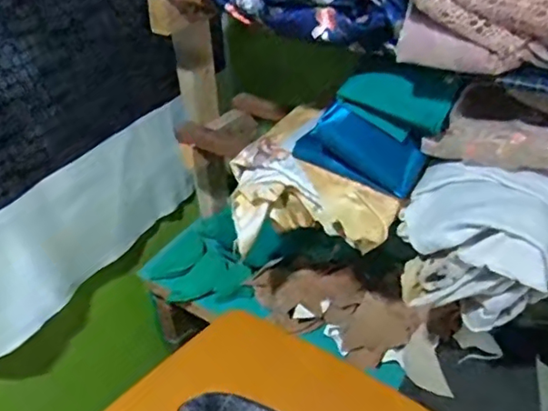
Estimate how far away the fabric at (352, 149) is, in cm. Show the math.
Edges: (313, 127), (424, 171)
True size: about 15.0 cm
Size in pixels = sqrt((424 - 313)^2 + (171 - 127)^2) = 119 px
Focal length: about 570 px
Distance = focal length * true size / size in pixels = 570 * 15.0 / 119 = 71.8 cm
